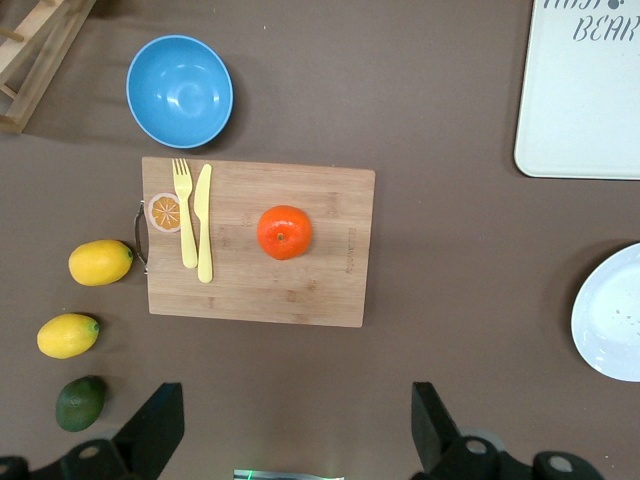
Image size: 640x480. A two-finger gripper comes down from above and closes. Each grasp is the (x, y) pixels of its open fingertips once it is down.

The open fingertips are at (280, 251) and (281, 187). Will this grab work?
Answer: No

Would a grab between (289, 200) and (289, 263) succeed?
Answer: Yes

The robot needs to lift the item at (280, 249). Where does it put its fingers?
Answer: [[254, 217], [314, 246]]

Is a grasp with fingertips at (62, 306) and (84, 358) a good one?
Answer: Yes

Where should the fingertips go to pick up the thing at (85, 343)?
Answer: [[52, 310], [91, 354]]

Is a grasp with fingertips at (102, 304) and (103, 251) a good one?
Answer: No

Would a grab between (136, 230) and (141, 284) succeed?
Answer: No

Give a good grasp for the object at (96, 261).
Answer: [[88, 234], [119, 286]]

